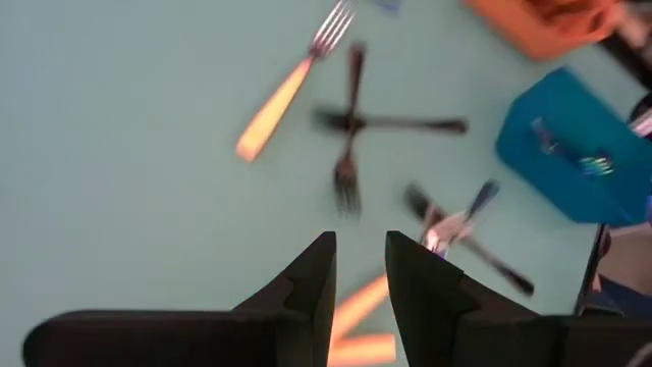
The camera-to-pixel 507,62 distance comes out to 46.2cm.
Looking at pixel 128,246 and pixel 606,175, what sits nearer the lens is pixel 128,246.
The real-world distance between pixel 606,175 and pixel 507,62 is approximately 20.9cm.
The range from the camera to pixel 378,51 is 38.4cm.
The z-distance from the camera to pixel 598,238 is 45.1cm.
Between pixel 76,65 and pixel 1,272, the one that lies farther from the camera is pixel 76,65.
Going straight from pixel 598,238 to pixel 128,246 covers 56.5cm.
